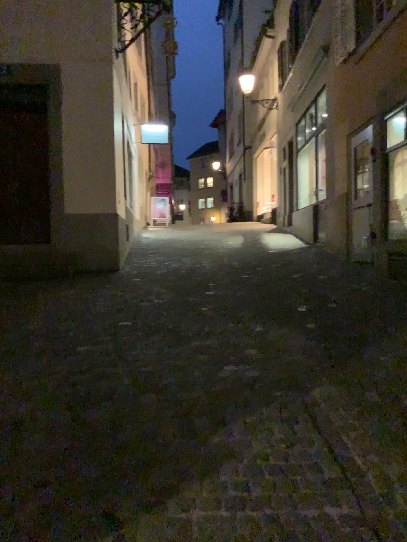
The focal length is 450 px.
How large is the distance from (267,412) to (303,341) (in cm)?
132

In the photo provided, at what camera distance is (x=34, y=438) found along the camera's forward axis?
2.27 metres

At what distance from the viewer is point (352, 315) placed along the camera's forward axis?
14.5 ft

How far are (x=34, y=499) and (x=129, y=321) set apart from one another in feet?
7.91

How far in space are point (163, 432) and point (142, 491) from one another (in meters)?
0.48

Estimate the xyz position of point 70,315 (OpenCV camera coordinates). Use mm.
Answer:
(-1289, 490, 4348)

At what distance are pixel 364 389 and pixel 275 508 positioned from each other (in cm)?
131

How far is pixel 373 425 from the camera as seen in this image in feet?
8.00

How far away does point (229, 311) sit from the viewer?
4656 mm

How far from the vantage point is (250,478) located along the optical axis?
1.99 metres

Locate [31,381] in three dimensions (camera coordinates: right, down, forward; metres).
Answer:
(-1.11, 0.76, 2.92)

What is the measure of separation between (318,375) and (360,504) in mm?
1301

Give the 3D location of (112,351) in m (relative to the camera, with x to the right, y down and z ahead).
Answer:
(-0.70, 0.67, 3.47)

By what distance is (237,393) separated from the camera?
2.82 metres

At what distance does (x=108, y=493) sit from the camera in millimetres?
1879

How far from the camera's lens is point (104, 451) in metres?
2.18

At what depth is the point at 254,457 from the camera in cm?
215
